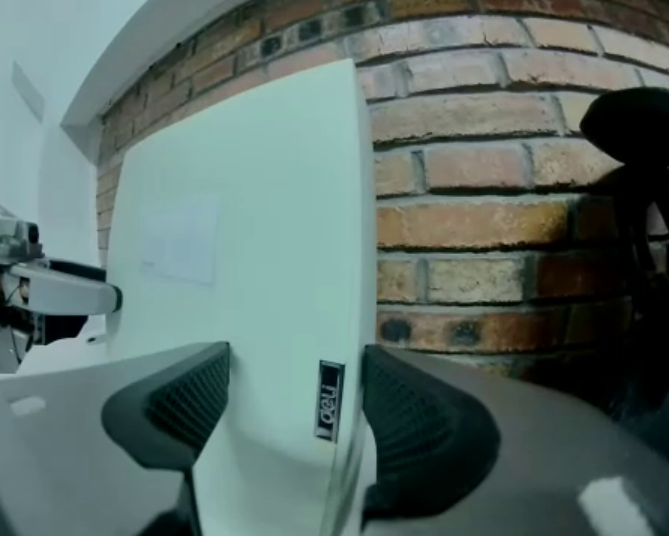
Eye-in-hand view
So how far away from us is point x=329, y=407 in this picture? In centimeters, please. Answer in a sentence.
In this image, the depth of point x=329, y=407 is roughly 8.6 cm.
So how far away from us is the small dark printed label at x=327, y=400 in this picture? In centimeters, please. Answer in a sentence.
In this image, the depth of the small dark printed label at x=327, y=400 is roughly 8.6 cm.
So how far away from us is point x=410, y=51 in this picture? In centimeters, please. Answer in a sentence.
In this image, the depth of point x=410, y=51 is roughly 19.6 cm.
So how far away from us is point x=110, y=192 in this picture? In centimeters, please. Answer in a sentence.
In this image, the depth of point x=110, y=192 is roughly 43.6 cm.
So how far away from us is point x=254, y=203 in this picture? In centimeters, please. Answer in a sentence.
In this image, the depth of point x=254, y=203 is roughly 9.4 cm.
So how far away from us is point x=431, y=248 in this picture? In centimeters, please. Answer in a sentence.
In this image, the depth of point x=431, y=248 is roughly 23.6 cm.
